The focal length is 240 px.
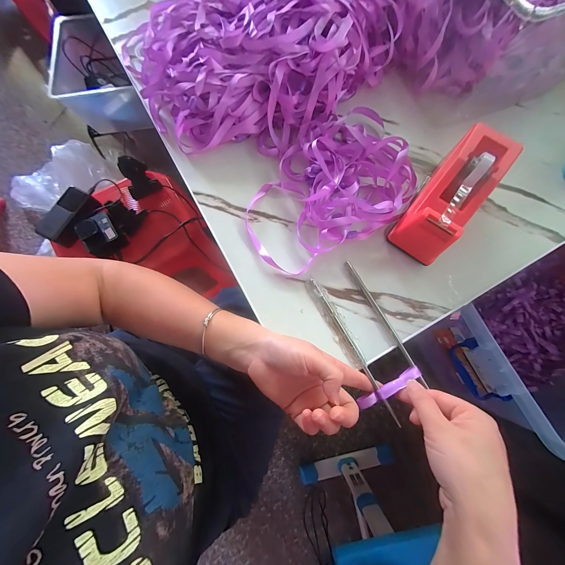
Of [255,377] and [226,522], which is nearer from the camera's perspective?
[255,377]

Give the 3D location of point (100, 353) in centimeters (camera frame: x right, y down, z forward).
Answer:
(-15.1, 5.9, 20.2)

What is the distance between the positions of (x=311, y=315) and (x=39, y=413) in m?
0.237

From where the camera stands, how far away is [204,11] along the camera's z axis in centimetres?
31.7

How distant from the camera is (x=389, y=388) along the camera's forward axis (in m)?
0.264

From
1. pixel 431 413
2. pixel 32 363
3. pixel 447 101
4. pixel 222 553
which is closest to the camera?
pixel 32 363

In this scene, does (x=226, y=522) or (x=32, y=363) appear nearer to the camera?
(x=32, y=363)

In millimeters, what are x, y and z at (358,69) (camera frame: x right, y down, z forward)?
(101, -281, 320)

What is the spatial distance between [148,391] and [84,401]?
2.50 inches

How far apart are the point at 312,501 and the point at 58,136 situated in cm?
184.8

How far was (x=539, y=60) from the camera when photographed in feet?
1.015

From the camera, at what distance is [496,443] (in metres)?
0.188

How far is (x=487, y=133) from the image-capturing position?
267 mm

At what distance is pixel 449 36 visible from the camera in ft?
1.060

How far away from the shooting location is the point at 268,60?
0.992 feet

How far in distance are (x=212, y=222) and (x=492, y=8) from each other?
1.460ft

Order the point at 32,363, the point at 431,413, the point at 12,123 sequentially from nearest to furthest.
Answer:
the point at 32,363
the point at 431,413
the point at 12,123

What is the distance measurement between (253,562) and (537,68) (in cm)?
137.8

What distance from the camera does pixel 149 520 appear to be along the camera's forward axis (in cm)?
15.6

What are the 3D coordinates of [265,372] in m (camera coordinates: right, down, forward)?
(-0.017, 0.089, 0.240)

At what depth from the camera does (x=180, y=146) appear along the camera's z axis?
326mm

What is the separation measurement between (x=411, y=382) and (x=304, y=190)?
25.9 centimetres

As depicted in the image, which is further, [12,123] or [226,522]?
[12,123]
